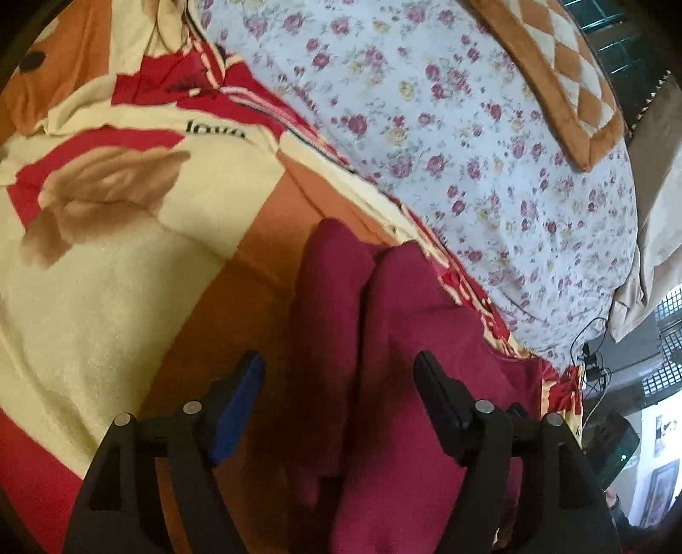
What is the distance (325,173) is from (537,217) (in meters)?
0.39

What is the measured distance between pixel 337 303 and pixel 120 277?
112 millimetres

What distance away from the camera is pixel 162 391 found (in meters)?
0.09

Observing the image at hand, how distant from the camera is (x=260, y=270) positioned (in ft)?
0.48

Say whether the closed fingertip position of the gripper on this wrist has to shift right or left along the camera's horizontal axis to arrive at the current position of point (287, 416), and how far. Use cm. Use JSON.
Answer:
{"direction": "left", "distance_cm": 2.6}

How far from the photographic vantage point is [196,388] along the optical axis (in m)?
0.10

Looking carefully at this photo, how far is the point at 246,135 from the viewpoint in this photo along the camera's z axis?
0.618ft

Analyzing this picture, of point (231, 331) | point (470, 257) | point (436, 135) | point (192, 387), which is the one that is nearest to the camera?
point (192, 387)

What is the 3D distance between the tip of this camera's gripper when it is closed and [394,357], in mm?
30

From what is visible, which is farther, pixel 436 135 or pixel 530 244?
pixel 530 244

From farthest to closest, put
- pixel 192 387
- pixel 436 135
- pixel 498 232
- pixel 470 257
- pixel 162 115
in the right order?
pixel 470 257
pixel 498 232
pixel 436 135
pixel 162 115
pixel 192 387

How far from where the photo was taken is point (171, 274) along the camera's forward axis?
0.11 m

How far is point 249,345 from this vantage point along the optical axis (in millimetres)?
125

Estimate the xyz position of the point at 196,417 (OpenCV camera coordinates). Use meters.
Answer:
(-0.046, 0.042, 0.067)

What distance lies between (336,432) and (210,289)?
0.09 meters

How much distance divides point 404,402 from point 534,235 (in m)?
0.43

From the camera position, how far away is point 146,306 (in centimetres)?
9.5

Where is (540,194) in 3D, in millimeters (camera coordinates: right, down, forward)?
(358, -163, 350)

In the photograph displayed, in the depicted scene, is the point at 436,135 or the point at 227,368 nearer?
the point at 227,368

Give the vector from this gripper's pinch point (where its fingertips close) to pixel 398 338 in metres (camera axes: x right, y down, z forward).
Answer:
(0.033, -0.004, 0.016)

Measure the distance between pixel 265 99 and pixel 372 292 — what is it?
257 mm

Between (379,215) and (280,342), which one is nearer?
(280,342)

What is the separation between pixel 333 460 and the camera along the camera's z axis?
100mm

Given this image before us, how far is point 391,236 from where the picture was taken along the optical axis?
0.937ft

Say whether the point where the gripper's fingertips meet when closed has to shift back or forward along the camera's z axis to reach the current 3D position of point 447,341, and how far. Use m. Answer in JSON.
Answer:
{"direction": "forward", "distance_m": 0.043}

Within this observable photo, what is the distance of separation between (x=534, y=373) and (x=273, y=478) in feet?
1.27

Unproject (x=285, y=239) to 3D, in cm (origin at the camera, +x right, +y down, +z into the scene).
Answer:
(-3.8, -3.1, 17.2)
